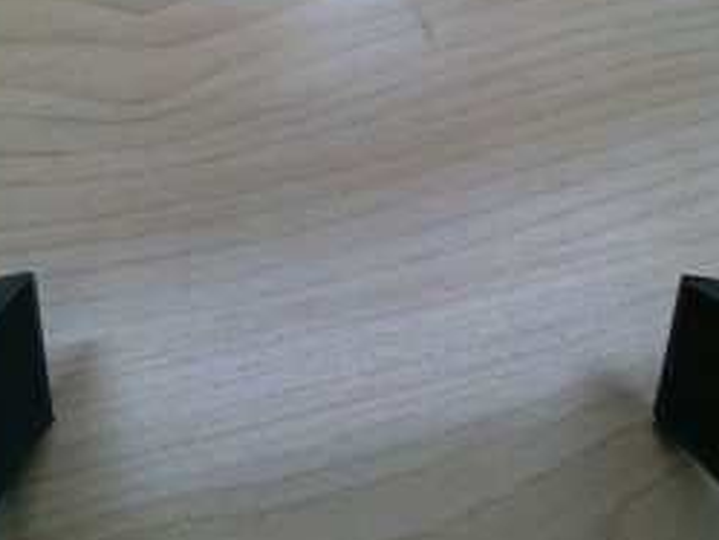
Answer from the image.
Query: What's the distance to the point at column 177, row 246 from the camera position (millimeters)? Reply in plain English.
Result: Somewhere near 108 mm.
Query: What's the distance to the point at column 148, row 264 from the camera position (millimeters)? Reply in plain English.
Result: Somewhere near 106 mm.
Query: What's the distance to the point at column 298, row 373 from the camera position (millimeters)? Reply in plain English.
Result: Somewhere near 100 mm.
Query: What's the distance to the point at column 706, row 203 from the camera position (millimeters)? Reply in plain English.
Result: Somewhere near 121 mm.
